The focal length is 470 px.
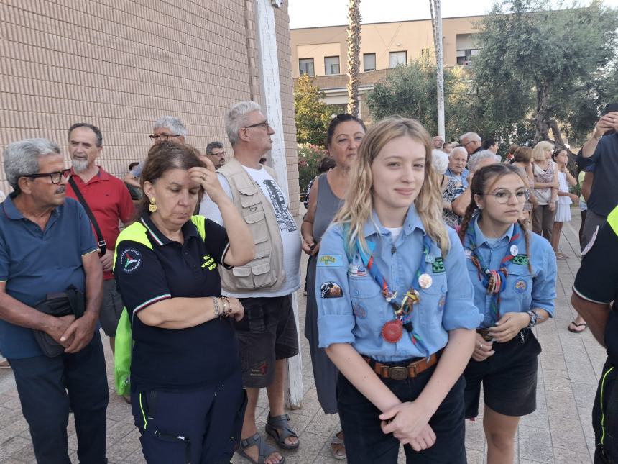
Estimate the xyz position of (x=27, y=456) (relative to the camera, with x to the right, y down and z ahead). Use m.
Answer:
(-1.89, 1.51, 3.13)

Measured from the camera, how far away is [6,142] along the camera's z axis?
505 centimetres

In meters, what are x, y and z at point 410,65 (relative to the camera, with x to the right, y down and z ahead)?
(5.72, -9.34, 26.20)

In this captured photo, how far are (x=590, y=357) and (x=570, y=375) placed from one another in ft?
1.50

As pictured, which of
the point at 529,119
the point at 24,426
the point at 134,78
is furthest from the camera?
the point at 529,119

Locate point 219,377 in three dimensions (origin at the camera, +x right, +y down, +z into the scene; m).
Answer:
(-0.41, 0.66, 2.12)

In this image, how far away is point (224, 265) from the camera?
89.8 inches

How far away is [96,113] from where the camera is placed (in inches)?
245

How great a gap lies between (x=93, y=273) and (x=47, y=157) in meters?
0.67

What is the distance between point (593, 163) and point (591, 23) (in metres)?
15.0

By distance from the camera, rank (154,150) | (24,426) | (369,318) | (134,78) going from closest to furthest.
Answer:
(369,318)
(154,150)
(24,426)
(134,78)

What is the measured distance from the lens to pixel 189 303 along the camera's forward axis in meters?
1.99

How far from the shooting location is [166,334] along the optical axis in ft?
6.59

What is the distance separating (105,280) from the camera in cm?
361

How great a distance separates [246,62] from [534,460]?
30.4 ft

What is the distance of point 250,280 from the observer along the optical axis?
8.96ft

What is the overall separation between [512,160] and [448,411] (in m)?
7.23

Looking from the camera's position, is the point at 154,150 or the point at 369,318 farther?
the point at 154,150

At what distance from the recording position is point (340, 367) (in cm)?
176

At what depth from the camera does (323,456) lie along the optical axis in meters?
2.97

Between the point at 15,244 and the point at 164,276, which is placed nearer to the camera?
the point at 164,276

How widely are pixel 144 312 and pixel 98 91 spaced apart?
5320mm

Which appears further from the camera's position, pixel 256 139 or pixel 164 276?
pixel 256 139
